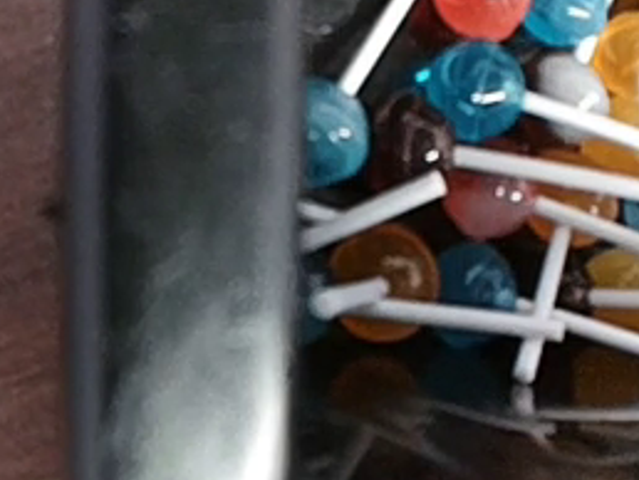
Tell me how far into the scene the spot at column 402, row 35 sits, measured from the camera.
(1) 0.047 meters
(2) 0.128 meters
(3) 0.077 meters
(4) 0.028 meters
2
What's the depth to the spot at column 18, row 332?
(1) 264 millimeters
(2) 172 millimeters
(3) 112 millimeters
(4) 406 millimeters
2
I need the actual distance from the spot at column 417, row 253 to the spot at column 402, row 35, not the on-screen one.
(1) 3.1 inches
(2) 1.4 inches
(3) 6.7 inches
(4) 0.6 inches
2
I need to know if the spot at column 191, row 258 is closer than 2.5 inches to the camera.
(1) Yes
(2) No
1
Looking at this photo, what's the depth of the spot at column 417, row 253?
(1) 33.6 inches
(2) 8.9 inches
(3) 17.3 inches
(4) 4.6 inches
4
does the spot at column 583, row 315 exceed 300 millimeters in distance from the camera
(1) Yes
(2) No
2
